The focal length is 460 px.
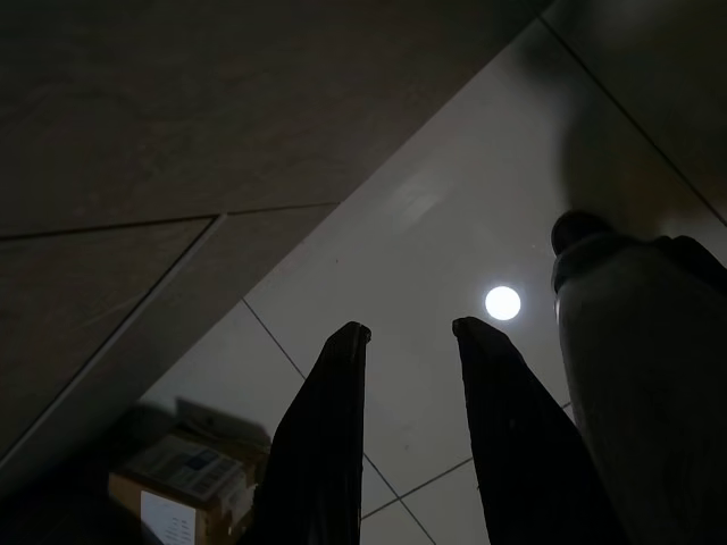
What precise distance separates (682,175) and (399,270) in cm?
37.0

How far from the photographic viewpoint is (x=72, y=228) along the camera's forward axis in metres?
0.231

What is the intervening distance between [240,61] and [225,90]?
1.7cm

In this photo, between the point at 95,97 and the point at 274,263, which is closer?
the point at 95,97

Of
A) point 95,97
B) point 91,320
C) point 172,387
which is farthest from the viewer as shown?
point 172,387

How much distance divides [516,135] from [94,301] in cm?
50.2

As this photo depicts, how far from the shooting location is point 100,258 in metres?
0.274

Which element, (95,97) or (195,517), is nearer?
(95,97)

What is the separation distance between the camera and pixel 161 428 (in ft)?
2.889

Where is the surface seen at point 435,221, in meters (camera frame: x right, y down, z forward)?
(0.093, -0.070, 0.641)

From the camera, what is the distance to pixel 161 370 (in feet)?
2.425

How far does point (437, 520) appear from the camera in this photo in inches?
29.21

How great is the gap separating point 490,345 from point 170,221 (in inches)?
10.41

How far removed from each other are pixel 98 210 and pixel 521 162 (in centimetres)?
50.2

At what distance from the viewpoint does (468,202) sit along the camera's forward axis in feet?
2.039

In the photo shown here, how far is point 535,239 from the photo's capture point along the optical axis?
23.95 inches

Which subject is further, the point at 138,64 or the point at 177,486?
the point at 177,486

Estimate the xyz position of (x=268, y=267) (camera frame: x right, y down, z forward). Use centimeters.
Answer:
(-13.6, -0.7, 62.8)

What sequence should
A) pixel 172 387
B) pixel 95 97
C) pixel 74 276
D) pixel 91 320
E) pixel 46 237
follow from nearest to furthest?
pixel 95 97 < pixel 46 237 < pixel 74 276 < pixel 91 320 < pixel 172 387

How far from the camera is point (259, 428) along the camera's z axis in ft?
2.675

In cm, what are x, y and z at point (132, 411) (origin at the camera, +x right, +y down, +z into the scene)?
(-46.2, 27.1, 89.3)

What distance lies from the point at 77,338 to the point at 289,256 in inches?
15.13

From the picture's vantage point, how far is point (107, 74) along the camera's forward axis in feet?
0.544
